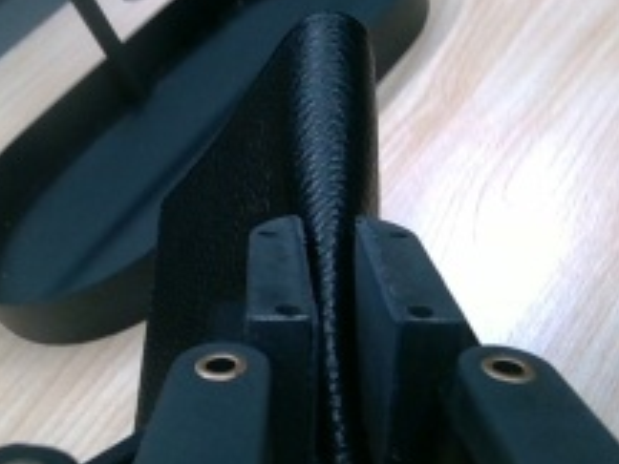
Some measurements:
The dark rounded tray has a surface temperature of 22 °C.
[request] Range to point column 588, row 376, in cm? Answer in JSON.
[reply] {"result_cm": 18.2}
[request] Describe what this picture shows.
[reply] A dark robot gripper has its jaws around a folded black leather-like item above a light wood-grain surface, with a dark rounded tray behind it.
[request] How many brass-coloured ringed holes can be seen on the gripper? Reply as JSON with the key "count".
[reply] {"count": 2}
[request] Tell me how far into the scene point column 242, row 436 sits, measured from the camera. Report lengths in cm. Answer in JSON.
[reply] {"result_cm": 6.0}
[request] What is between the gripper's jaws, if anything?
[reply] a black, textured, leather-like item
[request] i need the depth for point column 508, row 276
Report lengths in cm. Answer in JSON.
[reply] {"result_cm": 21.3}
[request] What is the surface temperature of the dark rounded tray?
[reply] The tray's surface temperature is 22 °C.
